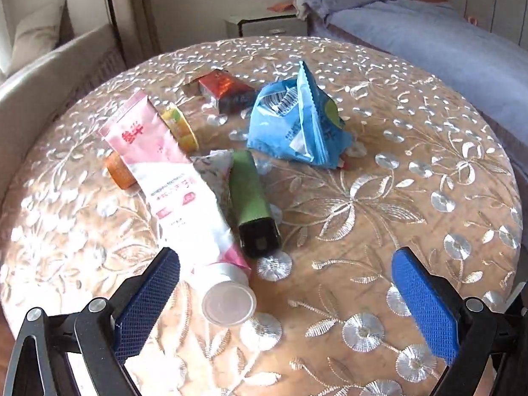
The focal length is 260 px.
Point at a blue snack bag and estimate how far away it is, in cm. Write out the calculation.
Pixel: (299, 121)
Edge pixels: (263, 87), (323, 167)
Apparent size = sqrt((323 - 263)^2 + (167 - 87)^2) = 100 px
Real size: about 8.3 cm
Distance from the camera = focal length * real size / apparent size = 260 * 8.3 / 100 = 21.6 cm
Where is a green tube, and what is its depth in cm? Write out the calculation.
Pixel: (250, 202)
Edge pixels: (230, 210), (266, 198)
Apparent size = sqrt((266 - 230)^2 + (210 - 198)^2) = 38 px
Real size: about 2.6 cm
Distance from the camera = focal length * real size / apparent size = 260 * 2.6 / 38 = 17.8 cm
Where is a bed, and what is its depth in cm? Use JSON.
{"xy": [473, 66], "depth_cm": 68.2}
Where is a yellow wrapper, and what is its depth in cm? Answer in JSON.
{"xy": [180, 127], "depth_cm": 22.2}
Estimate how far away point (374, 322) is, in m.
0.13
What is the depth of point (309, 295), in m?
0.15
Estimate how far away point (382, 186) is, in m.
0.21
